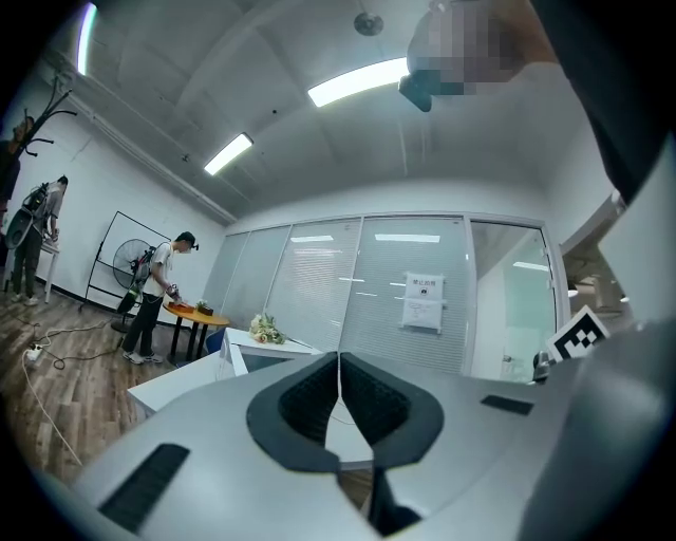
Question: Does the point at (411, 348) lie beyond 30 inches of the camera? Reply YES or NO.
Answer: YES

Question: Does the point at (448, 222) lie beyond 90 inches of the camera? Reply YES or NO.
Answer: NO

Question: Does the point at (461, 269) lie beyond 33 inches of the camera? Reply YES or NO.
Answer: YES

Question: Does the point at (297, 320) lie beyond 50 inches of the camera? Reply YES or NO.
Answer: YES

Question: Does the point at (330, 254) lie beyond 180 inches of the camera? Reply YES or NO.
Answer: NO

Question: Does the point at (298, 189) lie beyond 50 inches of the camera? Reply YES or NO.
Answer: YES

